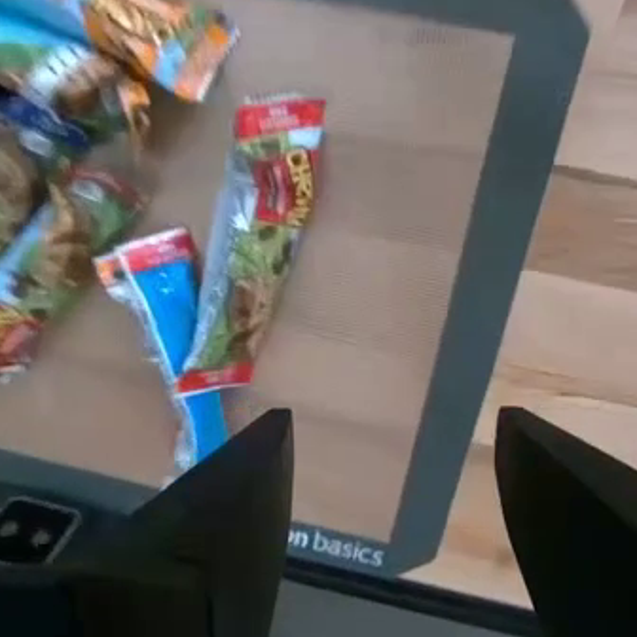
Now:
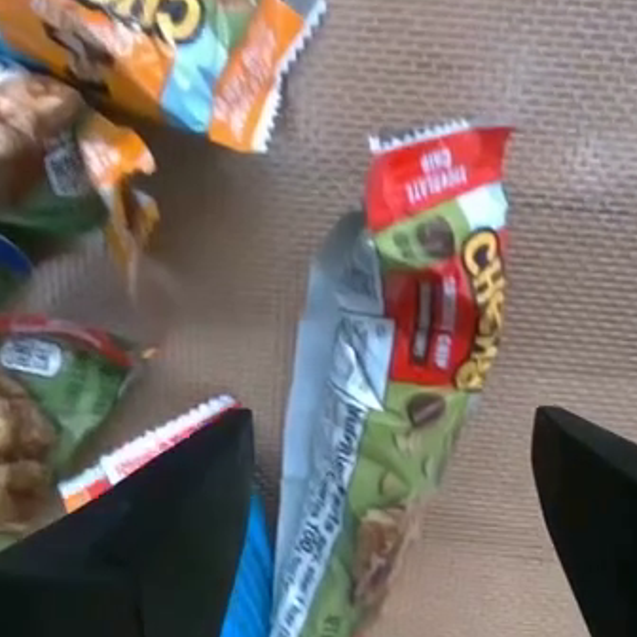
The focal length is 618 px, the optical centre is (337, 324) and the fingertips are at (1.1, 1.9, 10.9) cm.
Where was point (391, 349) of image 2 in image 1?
[256, 202]
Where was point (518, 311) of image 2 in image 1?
[329, 196]
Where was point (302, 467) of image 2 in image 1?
[213, 265]
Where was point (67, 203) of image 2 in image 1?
[111, 116]
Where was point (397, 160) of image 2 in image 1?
[255, 108]
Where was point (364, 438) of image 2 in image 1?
[239, 244]
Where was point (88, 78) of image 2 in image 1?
[124, 60]
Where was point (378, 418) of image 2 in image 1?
[246, 235]
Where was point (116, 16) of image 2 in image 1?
[136, 35]
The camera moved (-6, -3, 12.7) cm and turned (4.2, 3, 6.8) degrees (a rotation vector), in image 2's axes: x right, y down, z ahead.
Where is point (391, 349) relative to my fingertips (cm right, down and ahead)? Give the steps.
In image 1: (256, 202)
Lens distortion: small
With the camera's turn undone = (256, 202) rotated by (-4.2, -3, -6.8) degrees = (213, 260)
Disparity in x = 213 - 391 = -178 px
Pixels from centre = 213 - 337 = -124 px
Depth = (focal length * move right - pixels from centre * move ahead) / disparity = (618 * (-6) - (-124) * 12.7) / (-178) = (-3708 - (-1574.8)) / (-178) = -2133.2 / (-178) = 12.0 cm
Right of the camera = (x - centre x) * depth / focal length = (391 - 337) * 12.0 / 618 = 1.0 cm
Down from the camera = (y - centre y) * depth / focal length = (349 - 324) * 12.0 / 618 = 0.5 cm
From the fingertips = (right, down, depth) - fingertips = (1.0, 0.5, 12.0) - (1.1, 1.9, 10.9) = (-0.1, -1.4, 1.1) cm
If I closed now, would that point be between the fingertips? maybe
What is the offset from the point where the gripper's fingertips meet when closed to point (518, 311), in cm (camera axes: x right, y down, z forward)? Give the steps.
In image 1: (329, 196)
Lens distortion: small
With the camera's turn undone = (329, 196) rotated by (-4.2, -3, -6.8) degrees = (285, 246)
Disparity in x = 285 - 518 = -233 px
Pixels from centre = 285 - 337 = -52 px
Depth = (focal length * move right - pixels from centre * move ahead) / disparity = (618 * (-6) - (-52) * 12.7) / (-233) = (-3708 - (-660.4)) / (-233) = -3047.6 / (-233) = 13.1 cm
Right of the camera = (x - centre x) * depth / focal length = (518 - 337) * 13.1 / 618 = 3.8 cm
Down from the camera = (y - centre y) * depth / focal length = (311 - 324) * 13.1 / 618 = -0.3 cm
From the fingertips = (right, down, depth) - fingertips = (3.8, -0.3, 13.1) - (1.1, 1.9, 10.9) = (2.7, -2.2, 2.2) cm
If I closed now, would that point be between the fingertips? no
